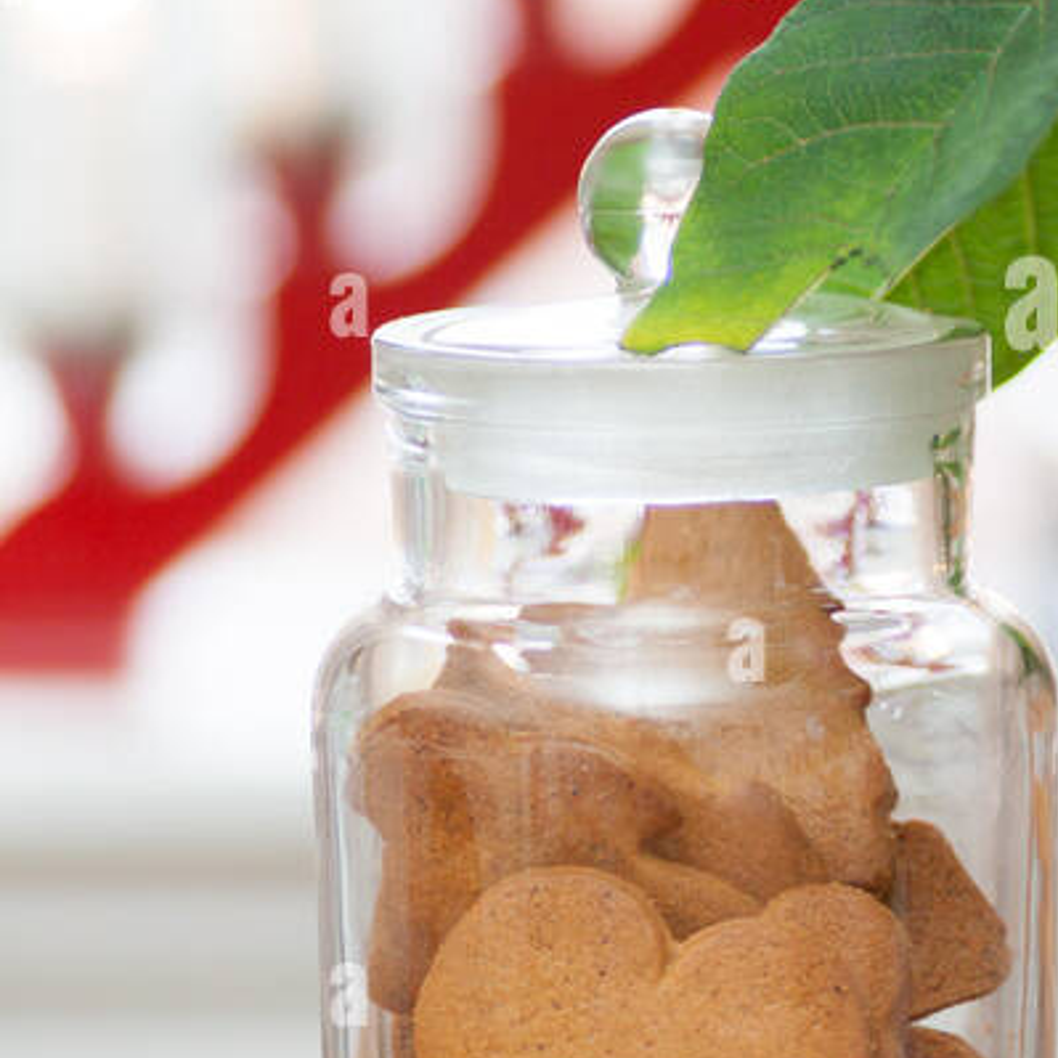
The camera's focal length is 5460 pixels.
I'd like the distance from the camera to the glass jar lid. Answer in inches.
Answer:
27.1 in
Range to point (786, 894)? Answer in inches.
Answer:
26.7 in
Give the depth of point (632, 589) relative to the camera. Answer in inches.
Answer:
27.8 in
